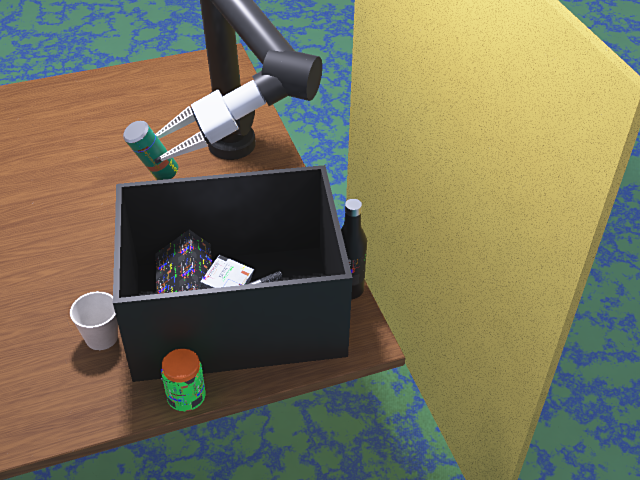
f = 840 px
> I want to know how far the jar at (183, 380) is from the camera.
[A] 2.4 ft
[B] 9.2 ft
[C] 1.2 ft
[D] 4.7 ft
[D]
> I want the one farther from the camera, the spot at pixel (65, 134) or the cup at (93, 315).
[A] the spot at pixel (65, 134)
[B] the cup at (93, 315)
[A]
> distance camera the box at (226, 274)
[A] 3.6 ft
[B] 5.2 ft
[B]
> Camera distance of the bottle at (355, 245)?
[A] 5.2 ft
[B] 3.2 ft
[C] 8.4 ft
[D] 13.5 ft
[A]
